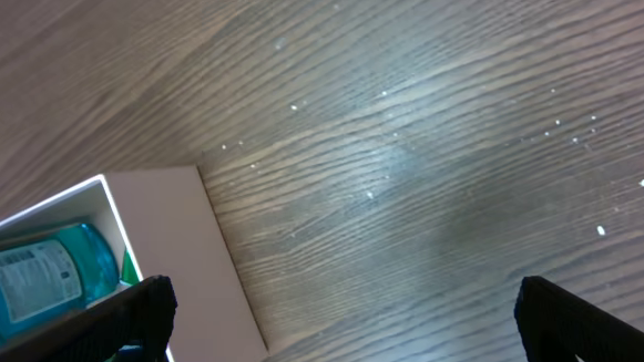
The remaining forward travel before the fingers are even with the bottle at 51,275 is 16 cm.
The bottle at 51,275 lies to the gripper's left.
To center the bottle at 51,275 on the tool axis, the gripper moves 25 cm to the left and 14 cm down.
